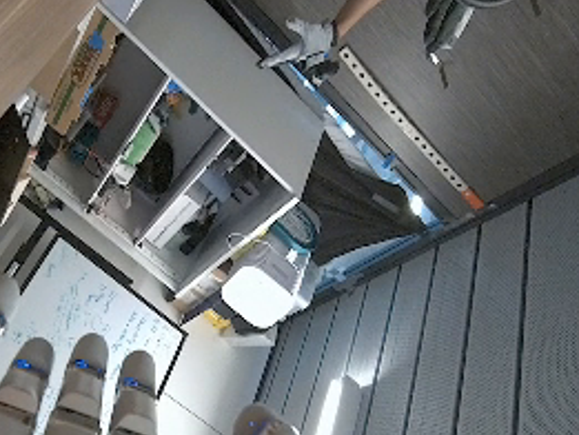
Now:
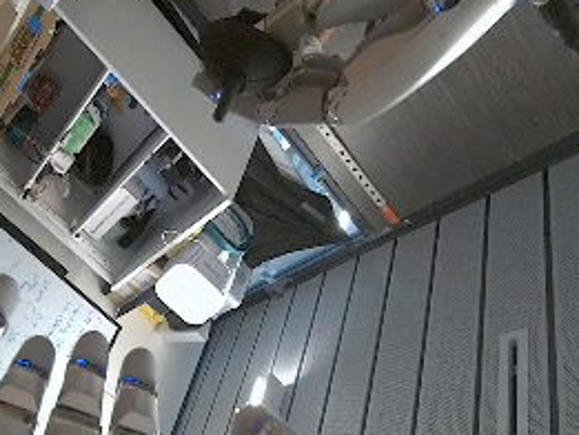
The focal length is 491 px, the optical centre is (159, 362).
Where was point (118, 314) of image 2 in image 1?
[183, 320]
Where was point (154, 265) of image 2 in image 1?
[218, 269]
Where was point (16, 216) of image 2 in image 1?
[81, 230]
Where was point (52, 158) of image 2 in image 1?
[114, 171]
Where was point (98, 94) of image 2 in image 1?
[159, 103]
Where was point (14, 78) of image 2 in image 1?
[76, 96]
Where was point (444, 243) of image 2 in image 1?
[539, 225]
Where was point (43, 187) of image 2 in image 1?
[106, 200]
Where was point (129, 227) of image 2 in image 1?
[192, 233]
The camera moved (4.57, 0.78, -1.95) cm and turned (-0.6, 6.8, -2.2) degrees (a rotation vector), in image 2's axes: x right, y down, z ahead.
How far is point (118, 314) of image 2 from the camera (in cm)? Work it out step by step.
Same point in image 1: (183, 320)
Lens distortion: small
Without the rotation = (183, 320) rotated by (0.6, -6.8, 2.2) degrees = (126, 315)
Shift in x = 126 - 118 = 8 px, too small to triangulate
Depth ~ 281.6 cm
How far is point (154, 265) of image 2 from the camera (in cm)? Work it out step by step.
Same point in image 1: (218, 269)
Lens distortion: small, but non-square pixels can throw off triangulation
Depth ~ 250.3 cm
